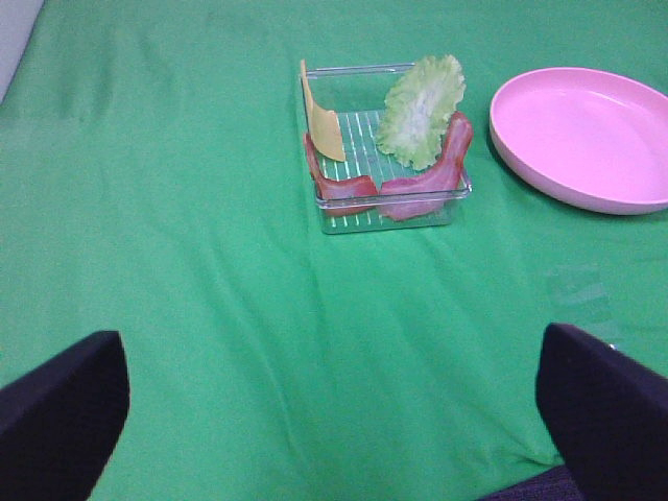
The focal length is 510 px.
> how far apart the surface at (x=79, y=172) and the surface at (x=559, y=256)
Measured in 3D, the distance from the surface at (x=79, y=172) to the surface at (x=559, y=256) is 45.5 centimeters.
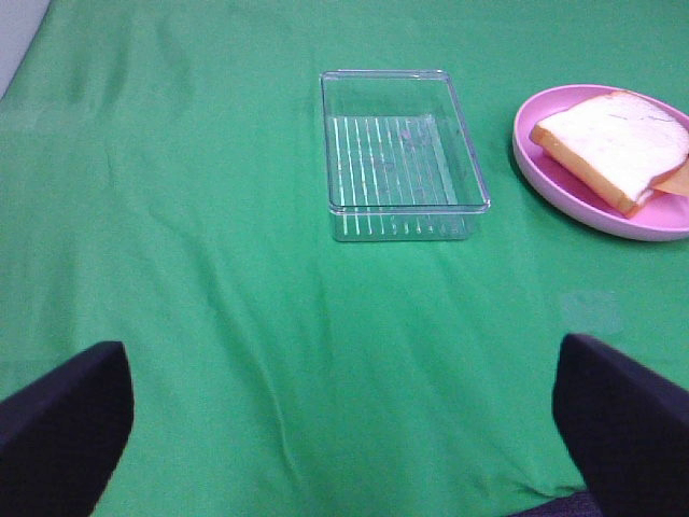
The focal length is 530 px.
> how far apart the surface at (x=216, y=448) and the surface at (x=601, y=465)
Measured in 3D, the distance from the surface at (x=216, y=448) to the surface at (x=601, y=465) is 29.1 centimeters.
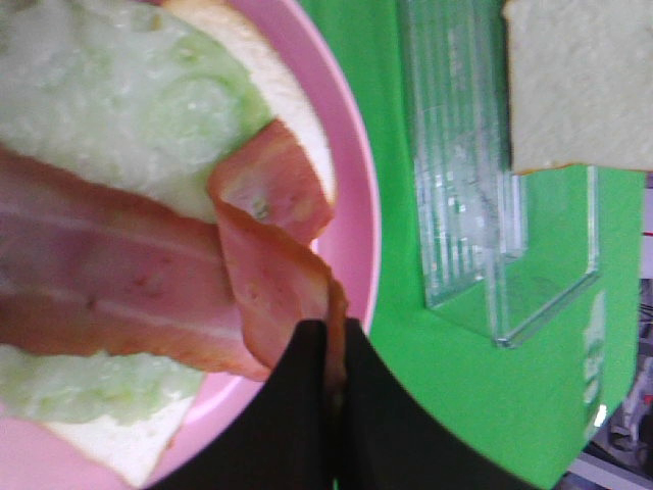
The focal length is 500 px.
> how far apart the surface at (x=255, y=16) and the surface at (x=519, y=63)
Measured in 3D, the distance from the surface at (x=255, y=16) to the surface at (x=519, y=63) is 20.4 centimeters.
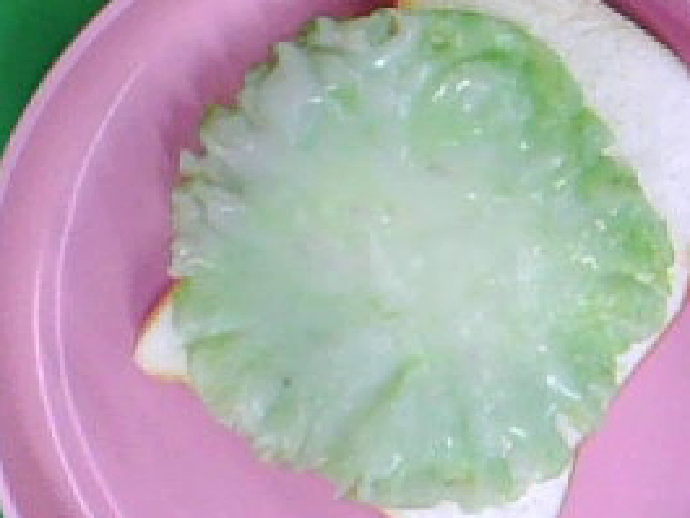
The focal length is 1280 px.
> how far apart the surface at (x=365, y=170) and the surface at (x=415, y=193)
Measured in 3D, the distance from the surface at (x=365, y=170) to the surface at (x=415, y=193) is 1.3 centimeters.
